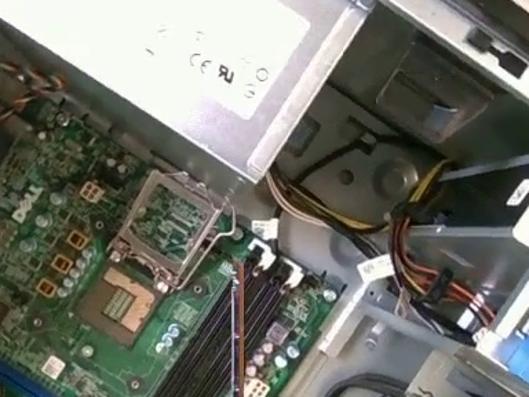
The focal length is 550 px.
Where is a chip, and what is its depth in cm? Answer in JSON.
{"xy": [119, 305], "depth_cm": 35.3}
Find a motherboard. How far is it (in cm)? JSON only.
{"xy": [69, 320], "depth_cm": 35.4}
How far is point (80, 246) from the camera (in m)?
0.343
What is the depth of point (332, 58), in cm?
20.3
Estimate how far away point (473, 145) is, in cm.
28.4
